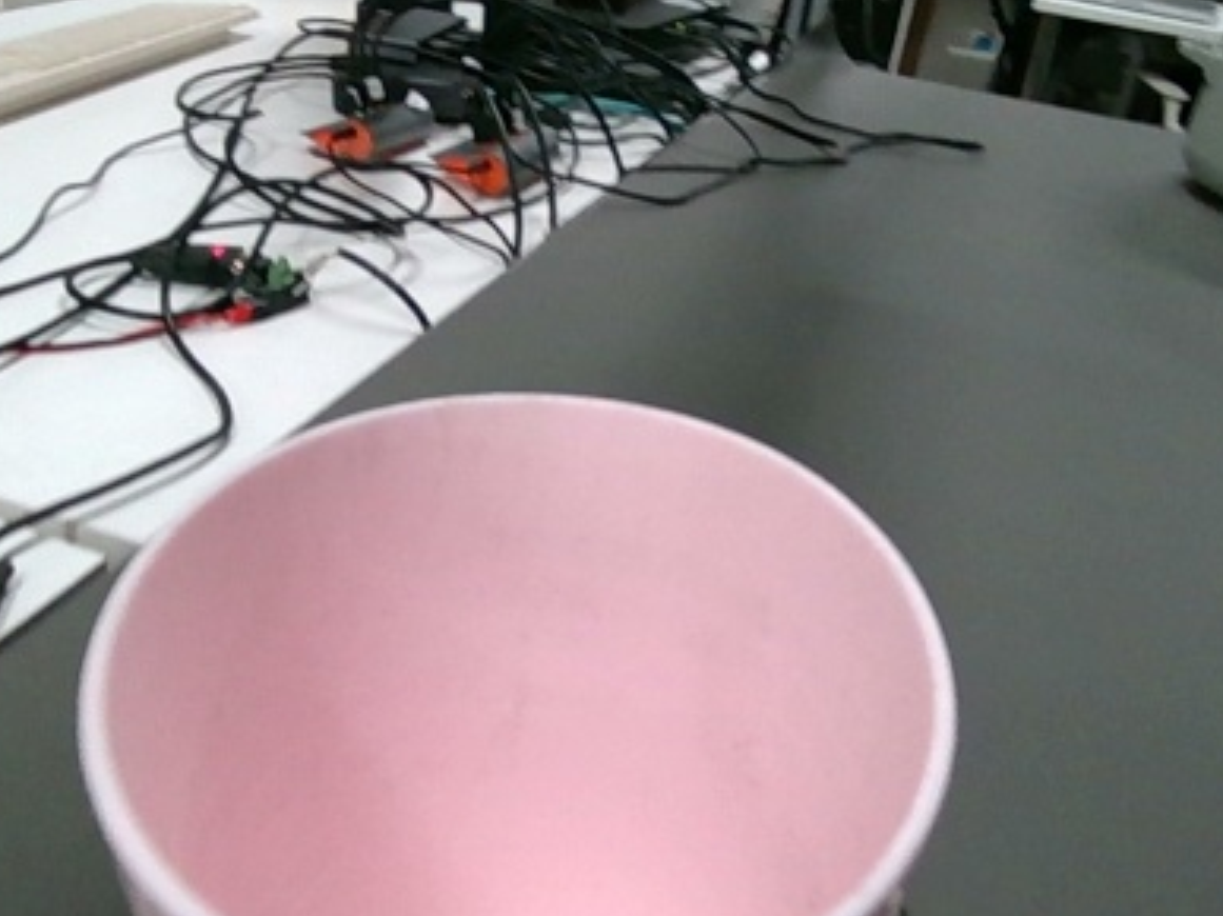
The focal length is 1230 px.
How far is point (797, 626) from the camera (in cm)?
12.1
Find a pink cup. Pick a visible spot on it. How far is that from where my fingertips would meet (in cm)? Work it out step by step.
Where the fingertips would meet: at (543, 912), depth ≈ 16.4 cm
Pink cup: at (516, 721), depth ≈ 14.4 cm
Forward = object depth - fingertip depth = 14.4 - 16.4 = -2.0 cm
Right of the fingertips ≈ -0.2 cm
Down from the fingertips ≈ -3.0 cm
Total distance = √(forward² + right² + down²) = √((-2.0)² + (-0.2)² + (-3.0)²) = 3.6 cm
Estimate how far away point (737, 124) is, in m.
1.124
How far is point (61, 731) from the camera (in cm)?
38.6
